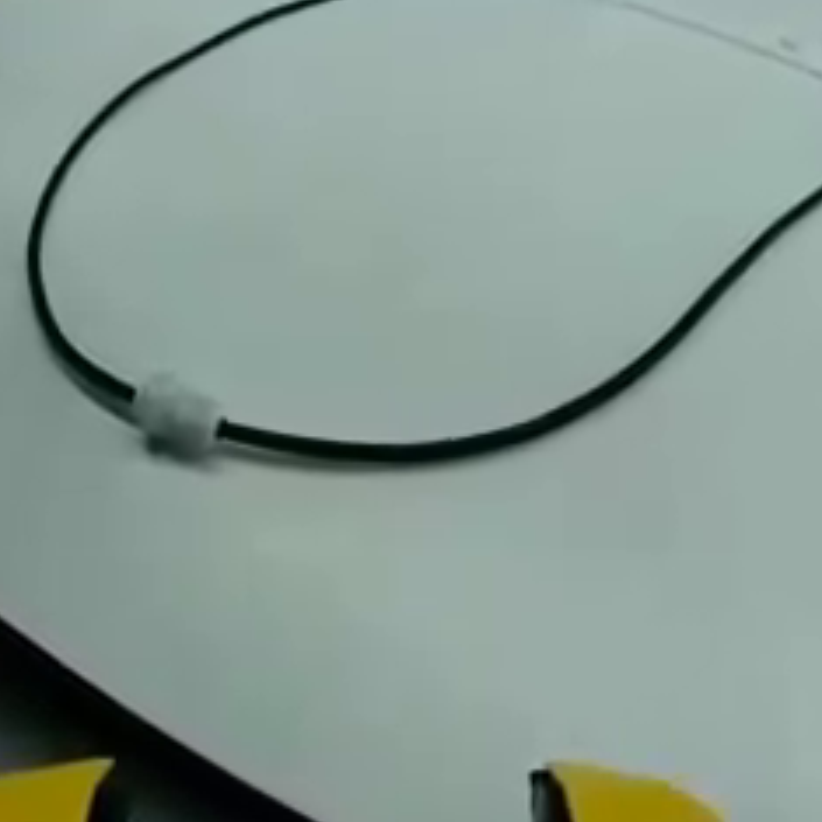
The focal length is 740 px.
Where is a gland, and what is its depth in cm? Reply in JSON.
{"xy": [173, 411], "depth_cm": 25.2}
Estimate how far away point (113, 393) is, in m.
0.277
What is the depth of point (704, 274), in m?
0.300
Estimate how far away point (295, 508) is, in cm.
24.9
